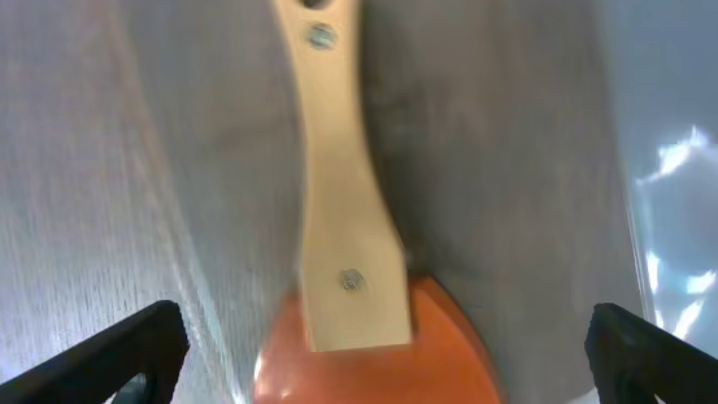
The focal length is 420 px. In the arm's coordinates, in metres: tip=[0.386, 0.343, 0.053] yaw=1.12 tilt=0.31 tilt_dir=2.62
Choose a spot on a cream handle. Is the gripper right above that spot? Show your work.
Cream handle: at (355, 295)
Where the gripper would land: (379, 268)
Offset right in the image ≈ -0.008 m
Offset up in the image ≈ -0.008 m
Image right, in the arm's axes = (cos(yaw), sin(yaw)) = (cos(1.12), sin(1.12)) = (0.436, 0.900)
Image up, in the arm's axes = (-sin(yaw), cos(yaw)) = (-0.900, 0.436)
Move = offset right * image right + offset up * image up = -0.008 * (0.436, 0.900) + (-0.008) * (-0.900, 0.436) = (0.004, -0.011) m
New position = tip + move = (0.386, 0.343) + (0.004, -0.011) = (0.390, 0.332) m
Distance to move = sqrt(0.004^2 + (-0.011)^2) = 0.012 m
Lined up (within 0.02 m)? 0.012 < 0.02, so yes
